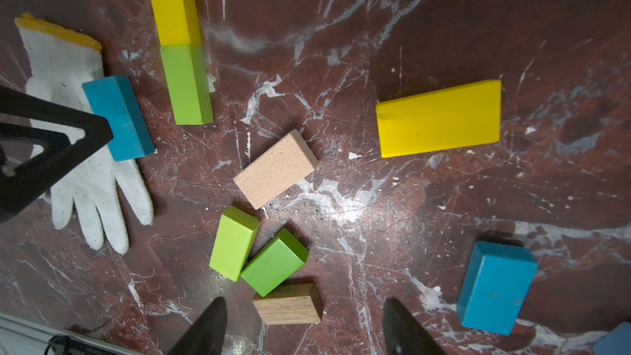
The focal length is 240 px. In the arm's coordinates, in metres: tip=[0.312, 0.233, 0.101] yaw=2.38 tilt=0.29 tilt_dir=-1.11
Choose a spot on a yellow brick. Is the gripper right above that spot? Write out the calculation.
Yellow brick: at (172, 9)
Where the gripper would land: (339, 199)
Gap right in the image: about -0.110 m
Gap up in the image: about 0.117 m
Image right, in the arm's axes = (cos(yaw), sin(yaw)) = (cos(2.38), sin(2.38)) = (-0.724, 0.690)
Image up, in the arm's axes = (-sin(yaw), cos(yaw)) = (-0.690, -0.724)
Move = gap right * image right + gap up * image up = -0.110 * (-0.724, 0.690) + 0.117 * (-0.690, -0.724) = (-0.001, -0.161) m
Target = tip + move = (0.312, 0.233) + (-0.001, -0.161) = (0.311, 0.072) m
Distance to move = sqrt((-0.001)^2 + (-0.161)^2) = 0.161 m
Lined up (within 0.02 m)? 0.161 >= 0.02, so no
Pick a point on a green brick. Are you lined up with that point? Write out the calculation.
Green brick: at (280, 259)
Where the gripper would land: (339, 199)
Gap right in the image: about -0.043 m
Gap up in the image: about -0.049 m
Image right, in the arm's axes = (cos(yaw), sin(yaw)) = (cos(2.38), sin(2.38)) = (-0.724, 0.690)
Image up, in the arm's axes = (-sin(yaw), cos(yaw)) = (-0.690, -0.724)
Move = gap right * image right + gap up * image up = -0.043 * (-0.724, 0.690) + (-0.049) * (-0.690, -0.724) = (0.065, 0.006) m
Target = tip + move = (0.312, 0.233) + (0.065, 0.006) = (0.377, 0.239) m
Distance to move = sqrt(0.065^2 + 0.006^2) = 0.065 m
Lined up (within 0.02 m)? 0.065 >= 0.02, so no
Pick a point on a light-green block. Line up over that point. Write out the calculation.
Light-green block: at (238, 225)
Where the gripper would land: (339, 199)
Gap right in the image: about -0.078 m
Gap up in the image: about -0.026 m
Image right, in the arm's axes = (cos(yaw), sin(yaw)) = (cos(2.38), sin(2.38)) = (-0.724, 0.690)
Image up, in the arm's axes = (-sin(yaw), cos(yaw)) = (-0.690, -0.724)
Move = gap right * image right + gap up * image up = -0.078 * (-0.724, 0.690) + (-0.026) * (-0.690, -0.724) = (0.074, -0.035) m
Target = tip + move = (0.312, 0.233) + (0.074, -0.035) = (0.386, 0.198) m
Distance to move = sqrt(0.074^2 + (-0.035)^2) = 0.082 m
Lined up already (within 0.02 m)? 0.082 >= 0.02, so no
